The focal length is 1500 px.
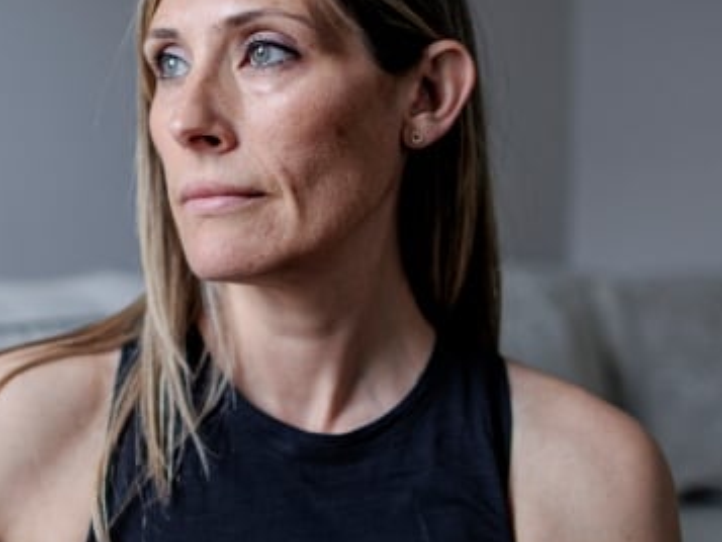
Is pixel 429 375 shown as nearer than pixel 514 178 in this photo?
Yes

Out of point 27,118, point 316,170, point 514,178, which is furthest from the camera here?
point 514,178

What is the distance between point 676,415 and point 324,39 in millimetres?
1452

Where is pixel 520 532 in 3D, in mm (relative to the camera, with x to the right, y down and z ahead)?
(123, 203, 1183)

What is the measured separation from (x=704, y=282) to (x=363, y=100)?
5.34ft

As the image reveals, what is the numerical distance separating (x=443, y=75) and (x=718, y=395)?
138cm

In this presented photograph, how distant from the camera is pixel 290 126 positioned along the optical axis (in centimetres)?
109

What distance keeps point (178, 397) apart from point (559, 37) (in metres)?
2.56

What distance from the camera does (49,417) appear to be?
114 centimetres

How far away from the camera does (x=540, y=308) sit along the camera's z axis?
2201 mm

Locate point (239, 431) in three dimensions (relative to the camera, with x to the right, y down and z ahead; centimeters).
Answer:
(-10, 13, 118)

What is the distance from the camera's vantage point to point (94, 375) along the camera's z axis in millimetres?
1190

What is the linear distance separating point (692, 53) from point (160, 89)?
2.48 m

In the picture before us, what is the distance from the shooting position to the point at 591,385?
2204mm

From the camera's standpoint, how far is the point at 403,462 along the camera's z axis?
119cm

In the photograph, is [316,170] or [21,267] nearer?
[316,170]

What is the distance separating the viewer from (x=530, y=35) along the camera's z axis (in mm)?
3473

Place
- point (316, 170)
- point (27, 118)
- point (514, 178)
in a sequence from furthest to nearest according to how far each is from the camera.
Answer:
point (514, 178), point (27, 118), point (316, 170)

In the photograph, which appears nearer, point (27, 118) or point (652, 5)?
point (27, 118)

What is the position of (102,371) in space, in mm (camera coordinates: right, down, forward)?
(-209, 81, 1199)

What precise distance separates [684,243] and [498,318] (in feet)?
7.23

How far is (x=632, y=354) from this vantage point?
2.45 meters

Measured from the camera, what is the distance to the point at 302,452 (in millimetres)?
1171
